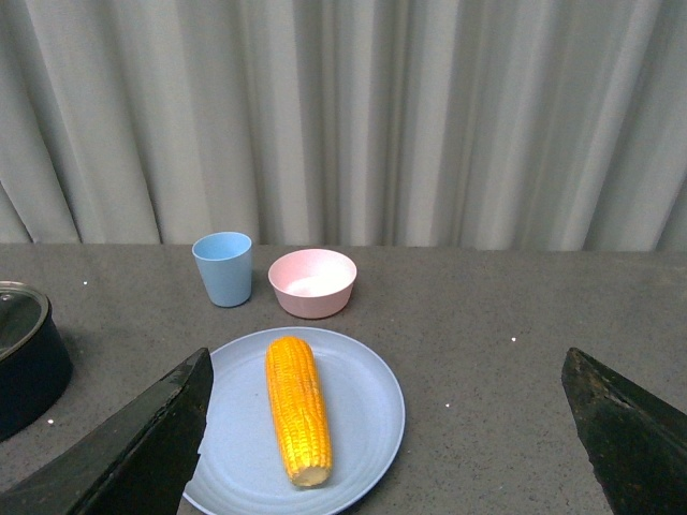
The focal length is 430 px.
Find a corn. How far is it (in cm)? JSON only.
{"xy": [296, 408], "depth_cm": 37.7}
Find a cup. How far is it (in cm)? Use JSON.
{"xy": [224, 267], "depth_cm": 54.1}
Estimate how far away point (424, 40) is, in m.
0.588
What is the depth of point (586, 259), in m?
0.696
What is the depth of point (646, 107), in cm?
62.3
